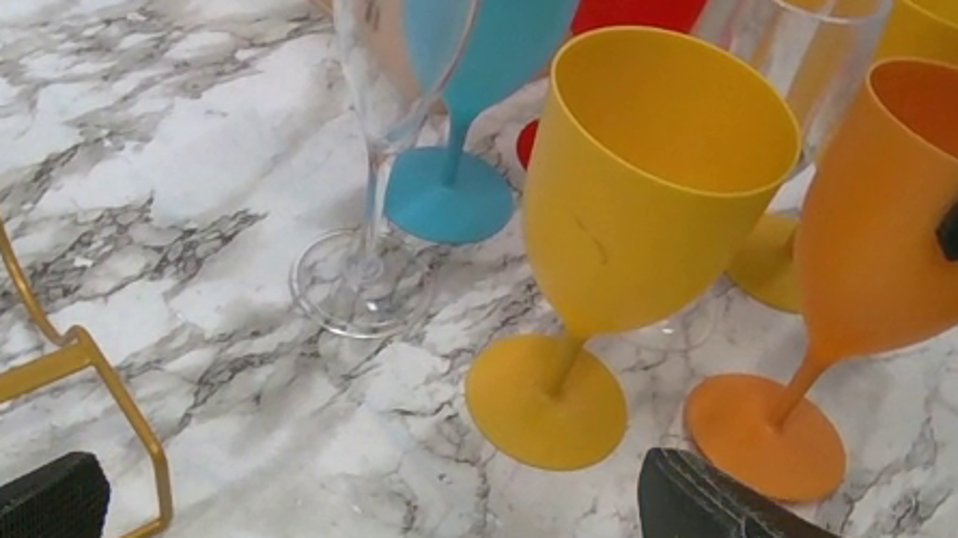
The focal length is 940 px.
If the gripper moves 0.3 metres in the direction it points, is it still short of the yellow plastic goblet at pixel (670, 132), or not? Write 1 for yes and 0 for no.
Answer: 0
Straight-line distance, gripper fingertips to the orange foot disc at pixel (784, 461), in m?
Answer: ~0.317 metres
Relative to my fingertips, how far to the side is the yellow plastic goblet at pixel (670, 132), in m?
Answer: 0.102 metres right
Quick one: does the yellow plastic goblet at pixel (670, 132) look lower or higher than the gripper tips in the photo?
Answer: higher
